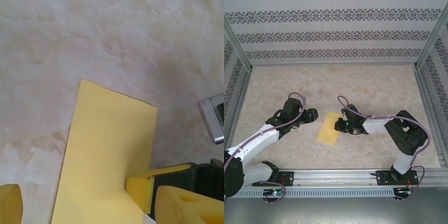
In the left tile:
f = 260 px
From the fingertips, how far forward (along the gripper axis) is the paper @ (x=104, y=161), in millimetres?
The paper @ (x=104, y=161) is 129 mm ahead.
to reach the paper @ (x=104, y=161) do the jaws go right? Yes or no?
Yes.
